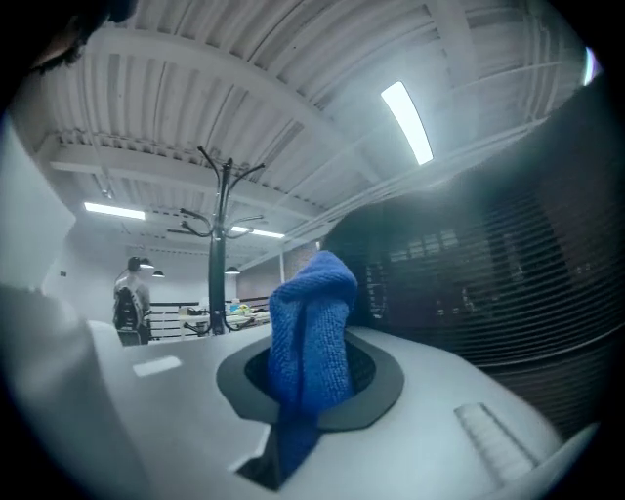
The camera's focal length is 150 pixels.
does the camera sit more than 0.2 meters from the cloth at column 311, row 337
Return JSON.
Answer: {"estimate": false}
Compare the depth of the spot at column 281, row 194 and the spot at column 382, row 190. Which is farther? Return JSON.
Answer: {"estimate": "spot at column 281, row 194"}
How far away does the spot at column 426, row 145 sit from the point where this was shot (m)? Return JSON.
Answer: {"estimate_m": 1.16}
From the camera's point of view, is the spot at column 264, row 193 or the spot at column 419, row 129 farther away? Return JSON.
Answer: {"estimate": "spot at column 264, row 193"}
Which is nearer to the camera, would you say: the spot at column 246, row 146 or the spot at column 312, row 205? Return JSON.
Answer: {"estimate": "spot at column 246, row 146"}
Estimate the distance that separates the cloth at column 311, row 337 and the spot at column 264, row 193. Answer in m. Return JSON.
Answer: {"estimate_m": 2.79}
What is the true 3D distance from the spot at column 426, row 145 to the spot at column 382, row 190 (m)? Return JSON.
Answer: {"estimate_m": 1.20}
